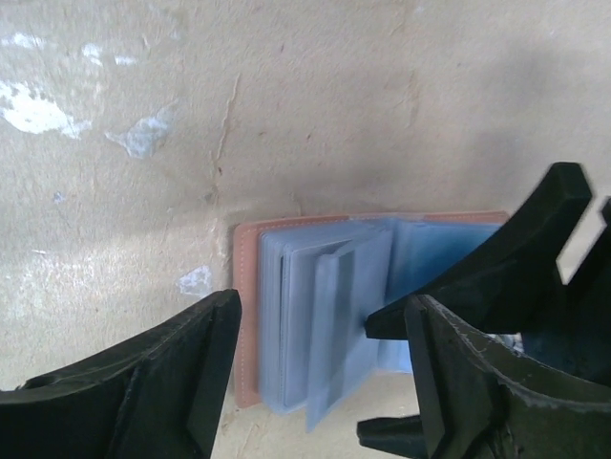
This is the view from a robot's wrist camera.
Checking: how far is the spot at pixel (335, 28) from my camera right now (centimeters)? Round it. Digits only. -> 18
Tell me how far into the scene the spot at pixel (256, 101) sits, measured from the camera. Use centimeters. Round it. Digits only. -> 18
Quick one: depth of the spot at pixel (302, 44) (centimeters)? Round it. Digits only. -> 18
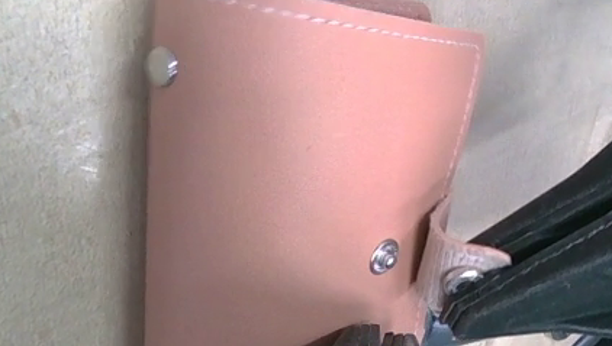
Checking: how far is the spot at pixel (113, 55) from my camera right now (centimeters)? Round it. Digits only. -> 12
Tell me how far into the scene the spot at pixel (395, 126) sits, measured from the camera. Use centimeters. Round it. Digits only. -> 13
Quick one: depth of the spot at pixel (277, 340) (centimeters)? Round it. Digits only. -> 13
